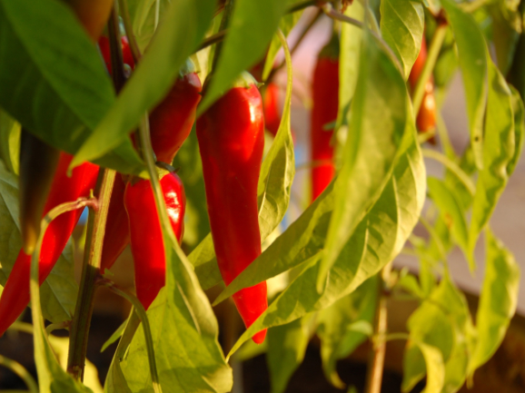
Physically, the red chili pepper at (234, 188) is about 0.10 m in length.
